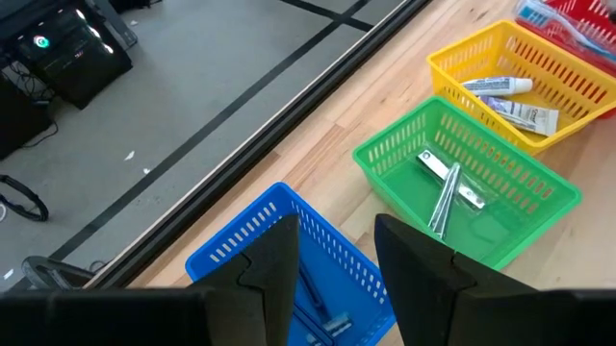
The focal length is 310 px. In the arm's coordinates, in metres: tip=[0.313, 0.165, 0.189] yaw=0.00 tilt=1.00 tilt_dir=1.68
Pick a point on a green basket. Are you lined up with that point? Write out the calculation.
Green basket: pixel (473, 183)
Spot straight below the gripper: (361, 332)
Error right in the image ≈ 0.125 m
Error up in the image ≈ 0.131 m
Image right, in the arm's axes = (cos(yaw), sin(yaw)) = (cos(0.00), sin(0.00)) = (1.000, 0.000)
Image up, in the arm's axes = (-sin(yaw), cos(yaw)) = (0.000, 1.000)
Move = error right × image right + error up × image up = 0.125 × (1.000, 0.000) + 0.131 × (0.000, 1.000) = (0.125, 0.131) m
Goal = tip + move = (0.313, 0.165) + (0.125, 0.131) = (0.438, 0.296) m
Distance to move = √(0.125² + 0.131²) = 0.181 m
Lined up (within 0.02 m)? 0.181 ≥ 0.02, so no
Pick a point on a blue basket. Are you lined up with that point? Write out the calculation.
Blue basket: pixel (332, 263)
Spot straight below the gripper: (361, 332)
Error right in the image ≈ -0.021 m
Error up in the image ≈ 0.061 m
Image right, in the arm's axes = (cos(yaw), sin(yaw)) = (cos(0.00), sin(0.00)) = (1.000, 0.000)
Image up, in the arm's axes = (-sin(yaw), cos(yaw)) = (0.000, 1.000)
Move = error right × image right + error up × image up = -0.021 × (1.000, 0.000) + 0.061 × (0.000, 1.000) = (-0.021, 0.061) m
Goal = tip + move = (0.313, 0.165) + (-0.021, 0.061) = (0.292, 0.226) m
Distance to move = √((-0.021)² + 0.061²) = 0.065 m
Lined up (within 0.02 m)? 0.065 ≥ 0.02, so no
